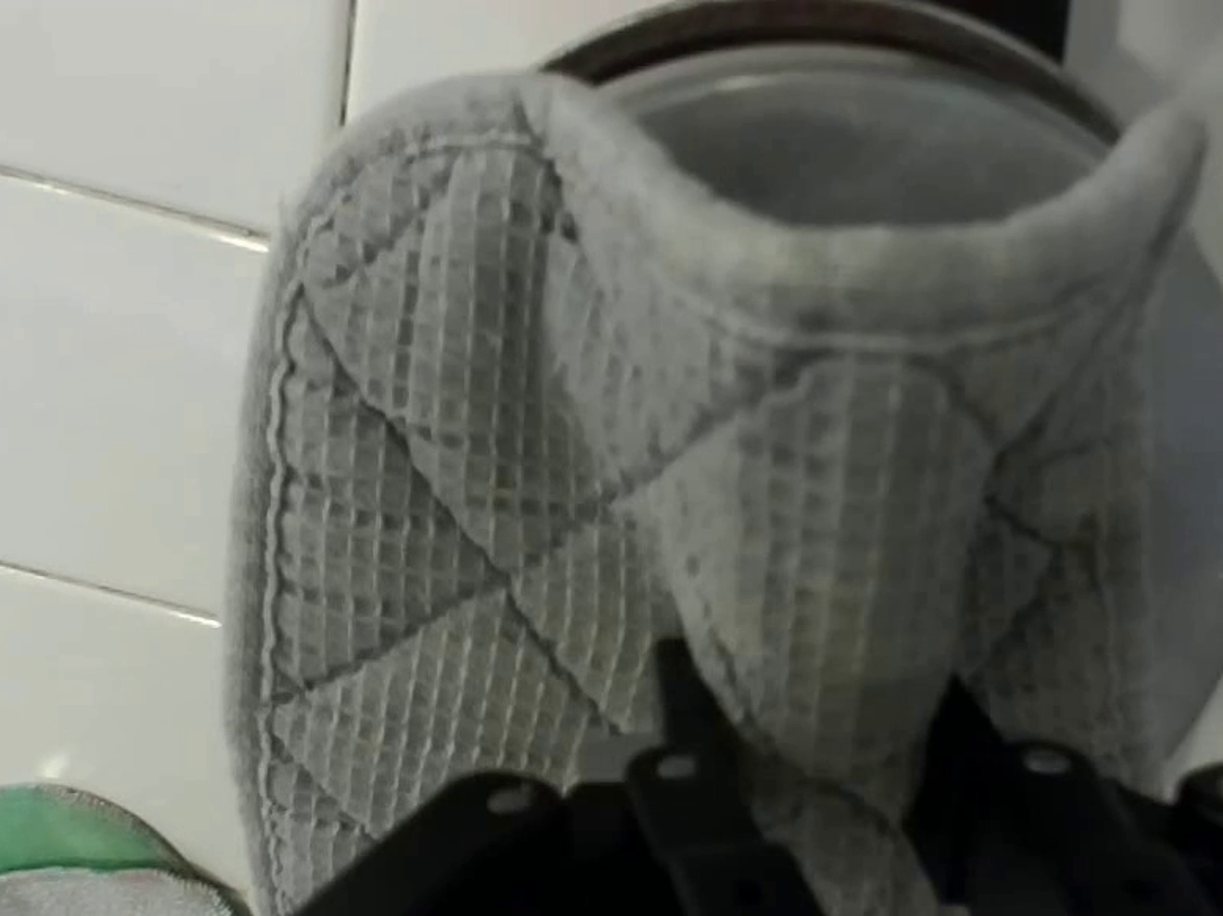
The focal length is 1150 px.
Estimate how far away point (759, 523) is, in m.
0.125
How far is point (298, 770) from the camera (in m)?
0.182
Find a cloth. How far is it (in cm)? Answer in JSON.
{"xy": [646, 414], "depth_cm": 13.0}
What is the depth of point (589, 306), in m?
0.130
